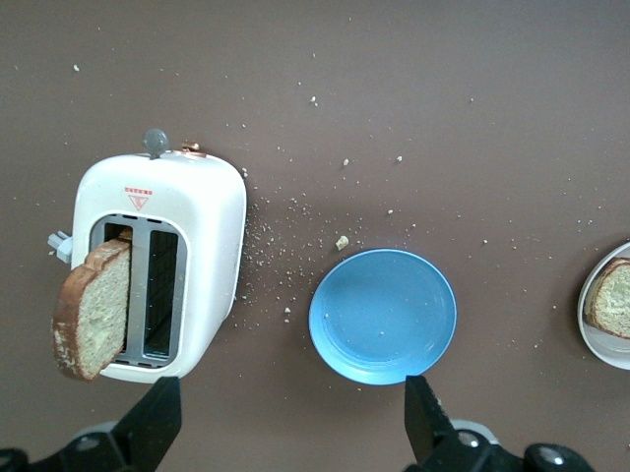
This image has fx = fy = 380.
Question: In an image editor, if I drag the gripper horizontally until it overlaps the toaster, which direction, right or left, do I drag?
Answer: left

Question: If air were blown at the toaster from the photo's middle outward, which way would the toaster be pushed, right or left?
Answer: left

